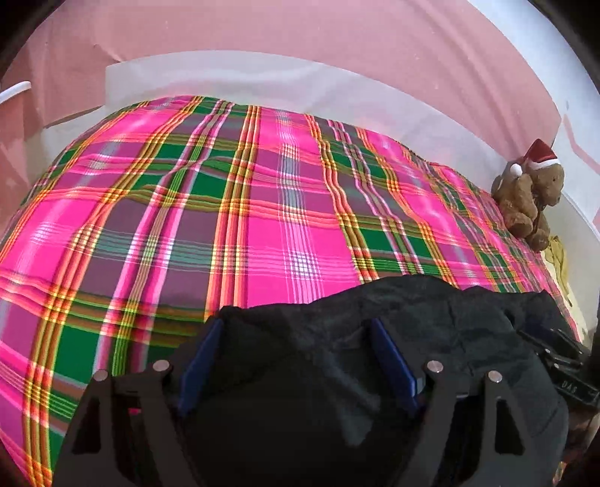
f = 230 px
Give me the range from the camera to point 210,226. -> About 199 mm.
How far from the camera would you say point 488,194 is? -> About 675 mm.
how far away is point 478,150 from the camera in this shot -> About 564 mm.
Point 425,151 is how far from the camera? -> About 594 mm.
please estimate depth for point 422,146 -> About 580 mm.
